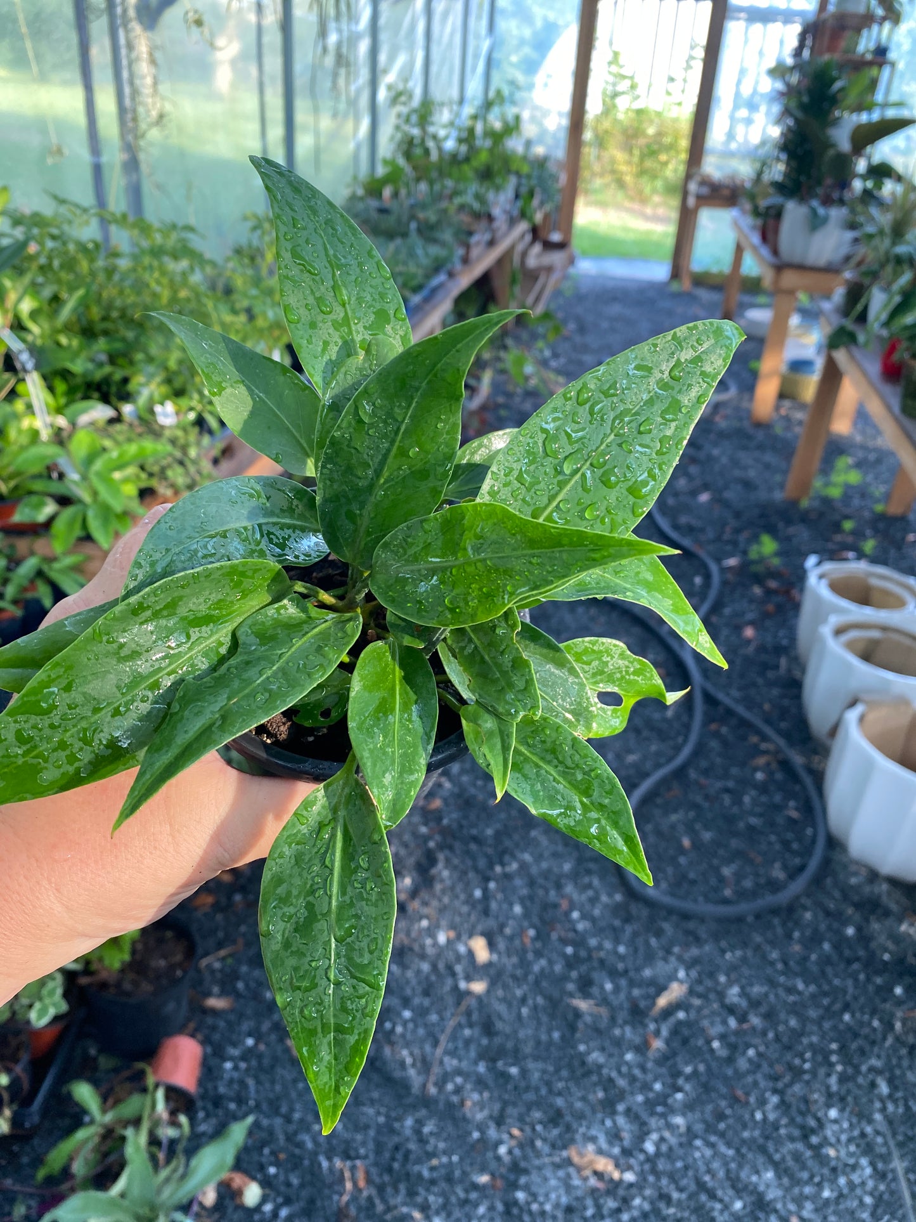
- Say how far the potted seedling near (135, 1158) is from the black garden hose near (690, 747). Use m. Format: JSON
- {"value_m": 1.22}
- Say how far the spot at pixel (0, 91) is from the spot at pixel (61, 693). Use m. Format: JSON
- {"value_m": 1.69}
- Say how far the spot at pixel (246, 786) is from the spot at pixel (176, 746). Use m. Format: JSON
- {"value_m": 0.18}
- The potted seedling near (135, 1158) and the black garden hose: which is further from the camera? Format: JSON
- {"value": "black garden hose"}
